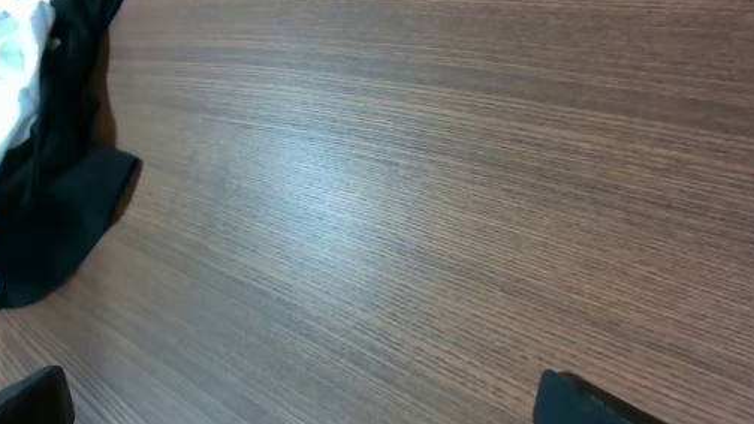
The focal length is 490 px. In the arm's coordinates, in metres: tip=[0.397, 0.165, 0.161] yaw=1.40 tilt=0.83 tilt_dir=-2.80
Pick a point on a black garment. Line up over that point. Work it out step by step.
Black garment: at (60, 179)
Where the gripper would land: (478, 369)
Offset right in the image ~ -0.324 m
Offset up in the image ~ 0.145 m
Image right, in the arm's axes = (cos(yaw), sin(yaw)) = (cos(1.40), sin(1.40)) = (0.170, 0.985)
Image up, in the arm's axes = (-sin(yaw), cos(yaw)) = (-0.985, 0.170)
Move = offset right * image right + offset up * image up = -0.324 * (0.170, 0.985) + 0.145 * (-0.985, 0.170) = (-0.198, -0.294) m
New position = tip + move = (0.397, 0.165) + (-0.198, -0.294) = (0.199, -0.129) m
Distance to move = sqrt((-0.198)**2 + (-0.294)**2) = 0.354 m
Lined up before the move (within 0.02 m)? 0.354 >= 0.02, so no
